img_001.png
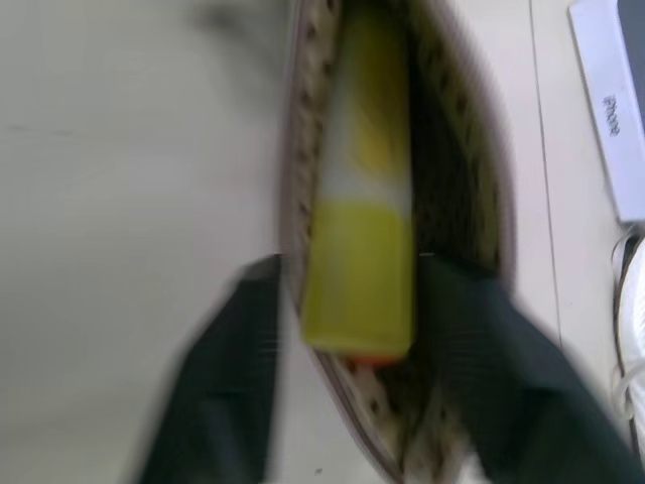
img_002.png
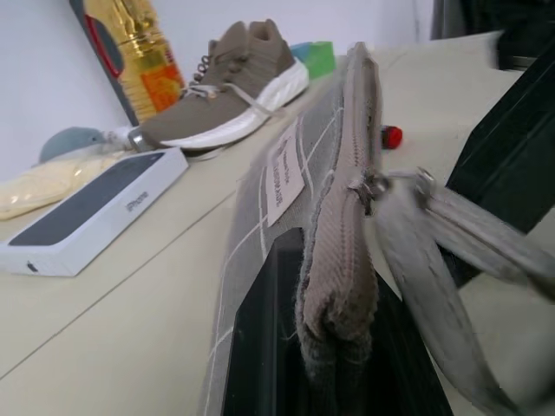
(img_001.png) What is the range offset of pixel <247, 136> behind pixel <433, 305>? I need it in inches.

1.9

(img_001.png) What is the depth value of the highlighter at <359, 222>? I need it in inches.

4.0

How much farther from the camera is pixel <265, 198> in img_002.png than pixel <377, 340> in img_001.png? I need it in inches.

1.6

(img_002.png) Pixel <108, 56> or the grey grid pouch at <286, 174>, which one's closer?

grey grid pouch at <286, 174>

